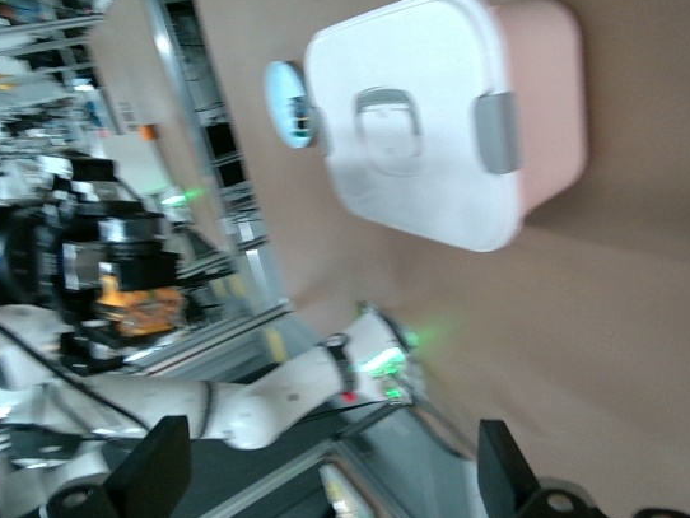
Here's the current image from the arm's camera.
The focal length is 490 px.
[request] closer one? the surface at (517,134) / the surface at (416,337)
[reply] surface at (517,134)
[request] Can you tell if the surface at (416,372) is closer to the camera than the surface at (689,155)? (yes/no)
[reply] No
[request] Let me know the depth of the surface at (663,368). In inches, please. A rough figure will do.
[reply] 20
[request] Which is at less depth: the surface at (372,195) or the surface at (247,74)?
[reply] surface at (372,195)
